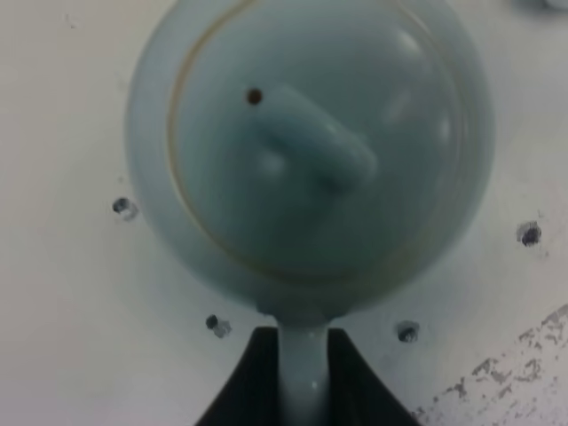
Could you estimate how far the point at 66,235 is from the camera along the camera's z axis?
24.4 centimetres

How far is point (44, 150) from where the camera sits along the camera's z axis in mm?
245

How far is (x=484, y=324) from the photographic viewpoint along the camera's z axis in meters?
0.236

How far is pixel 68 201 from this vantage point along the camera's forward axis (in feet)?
0.799

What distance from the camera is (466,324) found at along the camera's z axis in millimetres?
237

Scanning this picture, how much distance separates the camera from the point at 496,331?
23.5cm

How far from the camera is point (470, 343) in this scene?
0.237 meters

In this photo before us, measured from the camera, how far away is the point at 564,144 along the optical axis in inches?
9.07

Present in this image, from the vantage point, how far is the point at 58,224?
0.244 meters
